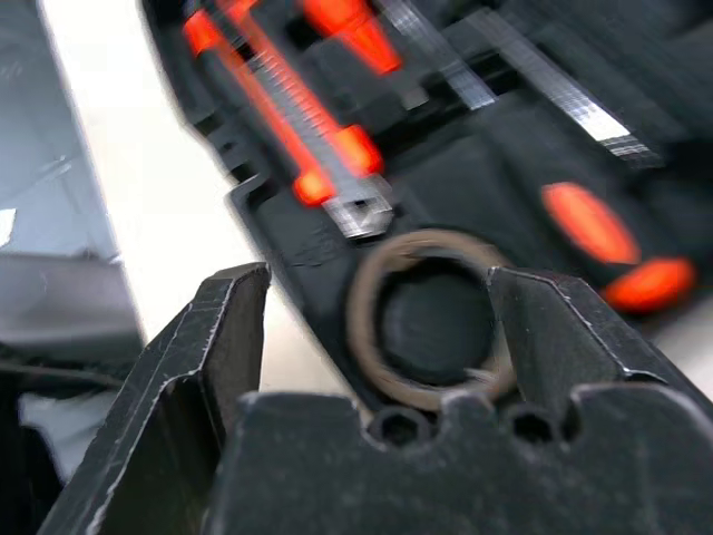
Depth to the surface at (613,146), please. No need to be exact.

approx. 15 centimetres

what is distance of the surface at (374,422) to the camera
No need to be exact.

approx. 5 centimetres

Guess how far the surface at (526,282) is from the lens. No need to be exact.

approx. 9 centimetres

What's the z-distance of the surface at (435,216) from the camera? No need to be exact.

approx. 14 centimetres

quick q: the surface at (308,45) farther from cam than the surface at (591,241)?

yes

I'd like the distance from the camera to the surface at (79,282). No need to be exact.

approx. 36 centimetres

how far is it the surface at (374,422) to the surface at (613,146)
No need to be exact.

approx. 14 centimetres

